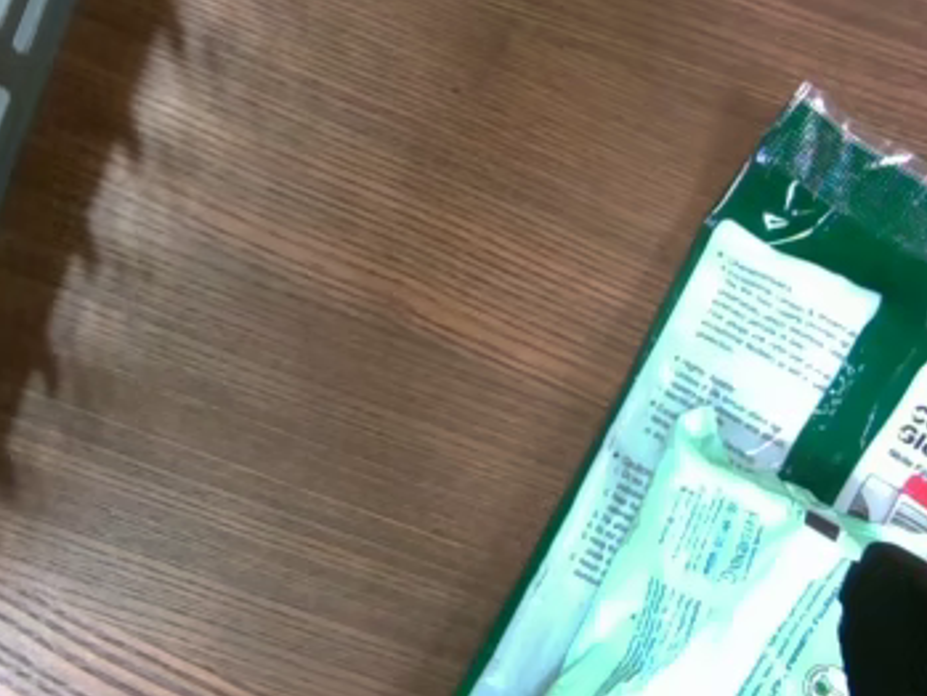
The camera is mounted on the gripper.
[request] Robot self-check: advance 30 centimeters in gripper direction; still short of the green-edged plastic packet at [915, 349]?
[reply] nope
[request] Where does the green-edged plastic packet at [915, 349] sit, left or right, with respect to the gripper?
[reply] Pretty sure it's right.
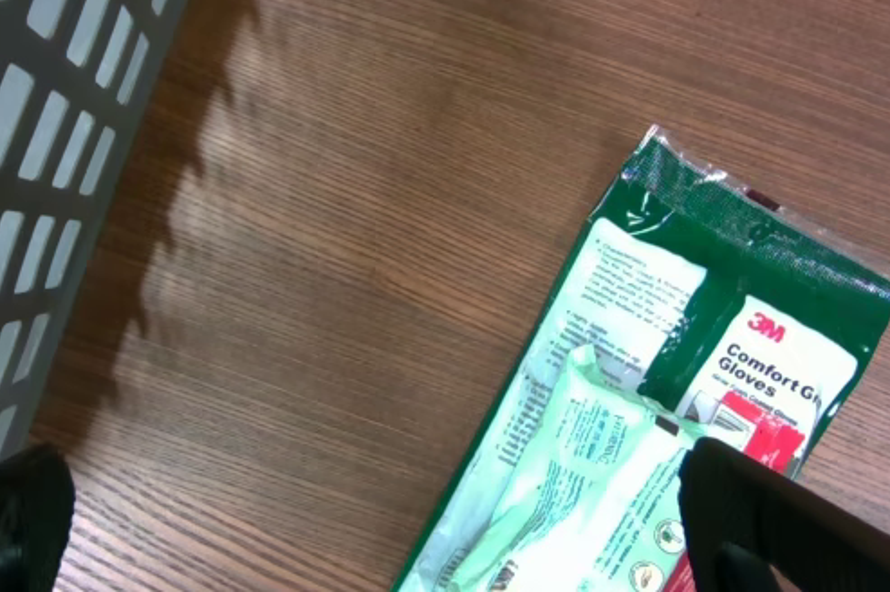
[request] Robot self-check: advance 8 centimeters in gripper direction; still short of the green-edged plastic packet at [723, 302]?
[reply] yep
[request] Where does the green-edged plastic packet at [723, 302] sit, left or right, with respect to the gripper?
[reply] Pretty sure it's right.
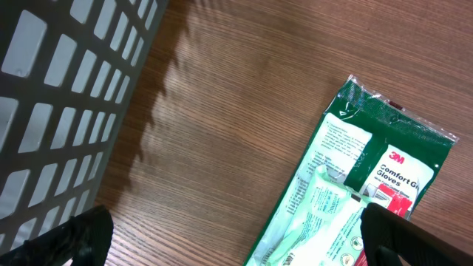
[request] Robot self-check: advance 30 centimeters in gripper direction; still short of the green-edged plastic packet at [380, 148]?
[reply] nope
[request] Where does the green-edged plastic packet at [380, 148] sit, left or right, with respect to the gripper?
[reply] Pretty sure it's right.
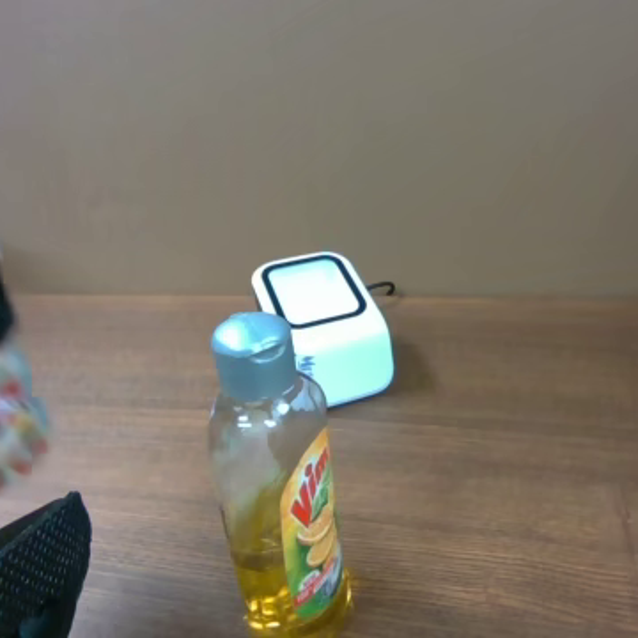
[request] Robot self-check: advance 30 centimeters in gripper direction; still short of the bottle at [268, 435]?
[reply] nope
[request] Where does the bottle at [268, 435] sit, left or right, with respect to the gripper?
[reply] Pretty sure it's left.
